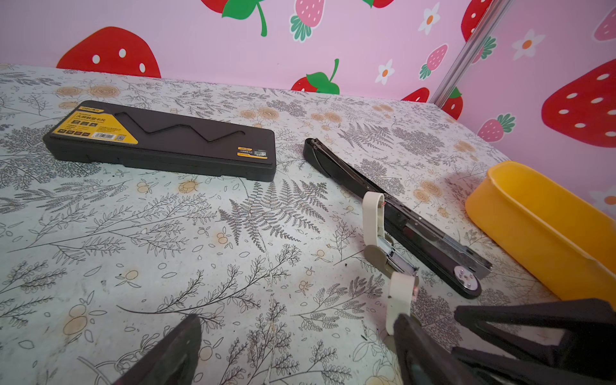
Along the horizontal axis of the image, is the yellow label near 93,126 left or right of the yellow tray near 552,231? Left
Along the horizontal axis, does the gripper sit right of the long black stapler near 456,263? No
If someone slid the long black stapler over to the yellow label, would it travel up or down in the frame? Up
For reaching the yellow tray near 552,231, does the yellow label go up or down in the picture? Down
